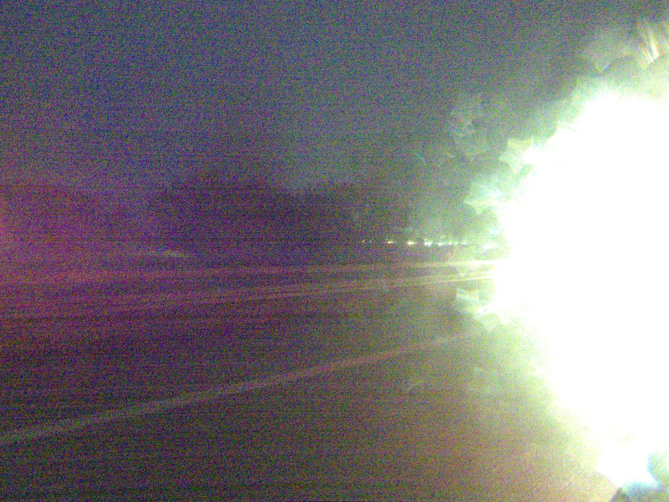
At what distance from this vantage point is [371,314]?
10.9 metres

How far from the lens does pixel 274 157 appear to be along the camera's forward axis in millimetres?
13093

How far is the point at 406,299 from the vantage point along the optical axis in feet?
40.4

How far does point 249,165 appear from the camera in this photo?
1387 centimetres

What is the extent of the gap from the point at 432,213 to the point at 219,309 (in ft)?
49.0

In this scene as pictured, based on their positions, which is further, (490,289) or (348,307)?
(490,289)

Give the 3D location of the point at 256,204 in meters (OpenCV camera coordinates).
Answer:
(-2.62, -1.52, 13.97)

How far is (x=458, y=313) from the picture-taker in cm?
1020

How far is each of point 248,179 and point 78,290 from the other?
6.10m

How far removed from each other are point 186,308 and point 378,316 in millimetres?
5387

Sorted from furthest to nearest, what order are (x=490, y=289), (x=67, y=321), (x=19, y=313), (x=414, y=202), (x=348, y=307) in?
(x=414, y=202) → (x=490, y=289) → (x=348, y=307) → (x=67, y=321) → (x=19, y=313)

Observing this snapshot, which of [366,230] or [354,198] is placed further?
[354,198]

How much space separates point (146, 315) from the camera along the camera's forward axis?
790 centimetres

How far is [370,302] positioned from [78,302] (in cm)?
691

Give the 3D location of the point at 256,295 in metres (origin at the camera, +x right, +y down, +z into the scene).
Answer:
(-1.76, 0.96, 9.30)

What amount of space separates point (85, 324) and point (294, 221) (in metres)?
7.79

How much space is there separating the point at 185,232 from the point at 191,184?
4.67ft

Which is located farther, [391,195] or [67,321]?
[391,195]

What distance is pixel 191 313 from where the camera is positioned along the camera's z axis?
28.2 ft

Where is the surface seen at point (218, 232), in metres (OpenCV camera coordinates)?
(-3.86, -0.60, 13.70)

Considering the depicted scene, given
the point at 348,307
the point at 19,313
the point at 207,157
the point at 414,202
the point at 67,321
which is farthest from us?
the point at 414,202

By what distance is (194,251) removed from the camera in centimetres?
1248

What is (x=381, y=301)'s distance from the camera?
11.7 m
